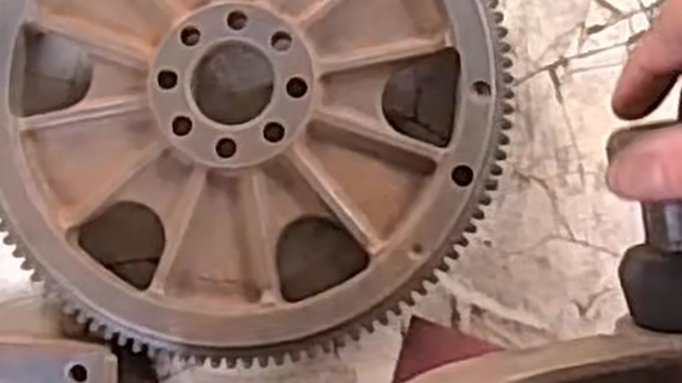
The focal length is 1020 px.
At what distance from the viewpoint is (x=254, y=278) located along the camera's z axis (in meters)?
0.60

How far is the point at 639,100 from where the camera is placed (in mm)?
323

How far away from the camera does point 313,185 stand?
600mm

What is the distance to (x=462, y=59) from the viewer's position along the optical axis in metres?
0.60

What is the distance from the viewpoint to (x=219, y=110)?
25.81 inches

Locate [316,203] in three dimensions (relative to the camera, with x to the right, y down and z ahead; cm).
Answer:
(-1.6, 0.7, 60.9)

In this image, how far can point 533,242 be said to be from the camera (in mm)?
636

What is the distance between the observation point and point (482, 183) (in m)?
0.60

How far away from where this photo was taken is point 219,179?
60.4cm

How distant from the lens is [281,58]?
60.1 centimetres
